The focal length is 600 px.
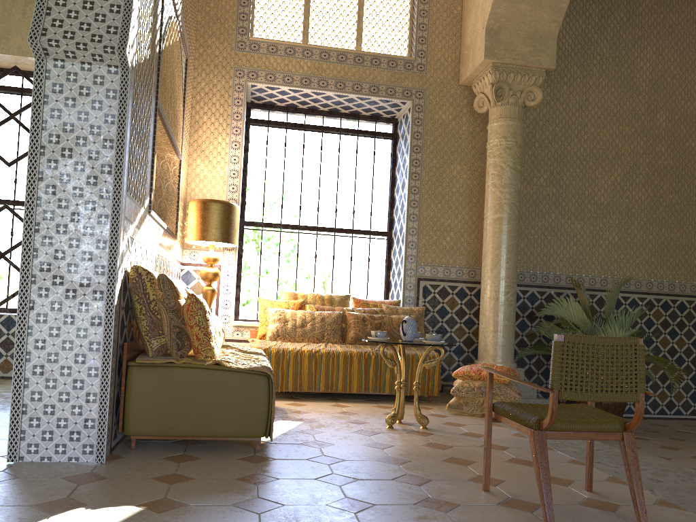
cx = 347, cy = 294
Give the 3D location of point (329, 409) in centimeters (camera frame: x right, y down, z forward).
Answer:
(-24, 150, 786)

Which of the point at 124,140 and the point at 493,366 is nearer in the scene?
the point at 124,140

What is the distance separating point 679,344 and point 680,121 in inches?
164

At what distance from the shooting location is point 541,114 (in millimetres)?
10759

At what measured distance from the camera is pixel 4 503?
3.65 m

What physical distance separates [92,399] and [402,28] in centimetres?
865

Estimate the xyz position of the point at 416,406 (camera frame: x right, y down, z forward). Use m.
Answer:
(0.78, 1.27, 6.86)

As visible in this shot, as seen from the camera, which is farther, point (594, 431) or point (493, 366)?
point (493, 366)

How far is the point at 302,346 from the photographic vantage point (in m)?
8.78

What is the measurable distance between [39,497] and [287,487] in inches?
63.0

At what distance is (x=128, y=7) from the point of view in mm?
4690

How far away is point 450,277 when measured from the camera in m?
10.4

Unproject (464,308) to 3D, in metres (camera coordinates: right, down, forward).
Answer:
(2.02, 0.25, 10.43)

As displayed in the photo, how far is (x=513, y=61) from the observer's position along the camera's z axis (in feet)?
31.1

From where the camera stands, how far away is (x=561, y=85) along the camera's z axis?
10.8 m

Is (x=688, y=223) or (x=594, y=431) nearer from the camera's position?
(x=594, y=431)

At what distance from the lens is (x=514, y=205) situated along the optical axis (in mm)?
9647

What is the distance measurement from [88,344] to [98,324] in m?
0.17

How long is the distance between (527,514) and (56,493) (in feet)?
10.1

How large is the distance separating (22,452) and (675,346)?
1074cm

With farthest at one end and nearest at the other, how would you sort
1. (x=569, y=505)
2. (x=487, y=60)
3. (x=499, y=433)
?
(x=487, y=60) → (x=499, y=433) → (x=569, y=505)

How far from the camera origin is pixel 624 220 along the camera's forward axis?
10996mm

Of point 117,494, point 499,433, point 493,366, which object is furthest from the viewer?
point 493,366
